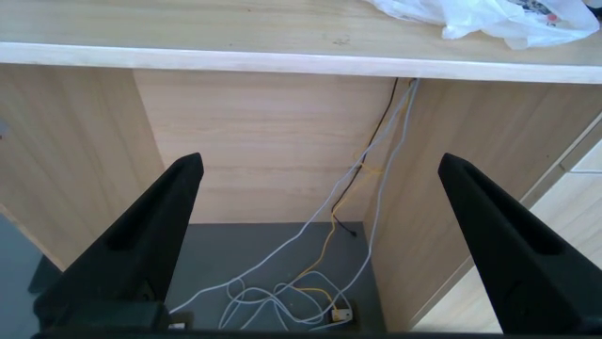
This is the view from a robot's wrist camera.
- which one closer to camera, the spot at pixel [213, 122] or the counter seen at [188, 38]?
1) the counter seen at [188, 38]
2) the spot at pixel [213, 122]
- 1)
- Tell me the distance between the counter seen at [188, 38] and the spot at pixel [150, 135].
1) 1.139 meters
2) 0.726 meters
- 2)
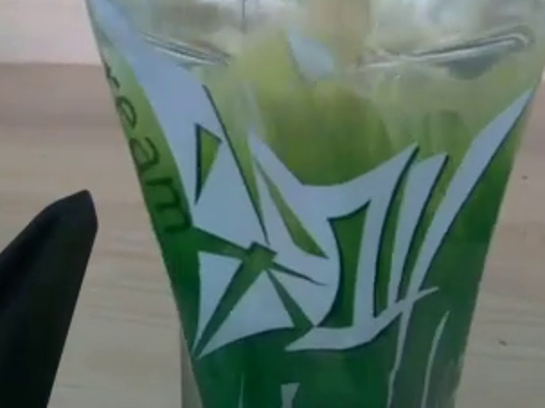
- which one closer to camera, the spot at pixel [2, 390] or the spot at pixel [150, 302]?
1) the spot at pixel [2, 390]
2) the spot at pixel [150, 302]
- 1)
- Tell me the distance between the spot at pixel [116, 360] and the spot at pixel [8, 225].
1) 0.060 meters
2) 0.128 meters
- 2)
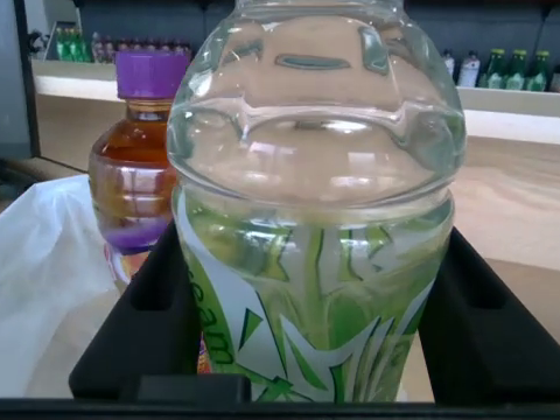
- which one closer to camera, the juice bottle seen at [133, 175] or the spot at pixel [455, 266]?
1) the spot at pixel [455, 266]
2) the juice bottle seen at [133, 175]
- 1)
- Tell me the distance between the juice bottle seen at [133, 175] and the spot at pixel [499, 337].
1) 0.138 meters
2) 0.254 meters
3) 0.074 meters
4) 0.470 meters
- 1)
